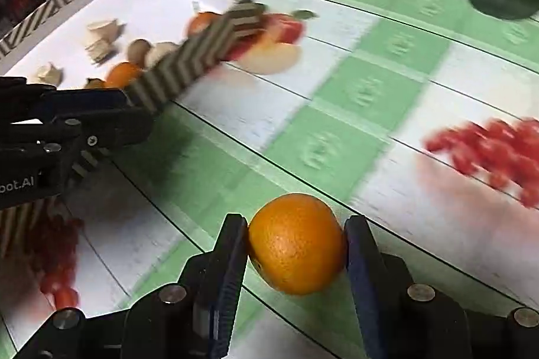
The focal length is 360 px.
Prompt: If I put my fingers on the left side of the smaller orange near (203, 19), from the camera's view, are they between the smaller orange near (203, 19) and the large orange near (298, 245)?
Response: No.

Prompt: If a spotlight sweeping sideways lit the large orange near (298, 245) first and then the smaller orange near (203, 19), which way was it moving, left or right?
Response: Left.

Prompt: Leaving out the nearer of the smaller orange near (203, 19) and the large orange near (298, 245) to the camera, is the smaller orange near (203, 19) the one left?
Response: Yes.

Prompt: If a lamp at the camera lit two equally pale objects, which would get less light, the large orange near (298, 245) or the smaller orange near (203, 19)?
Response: The smaller orange.

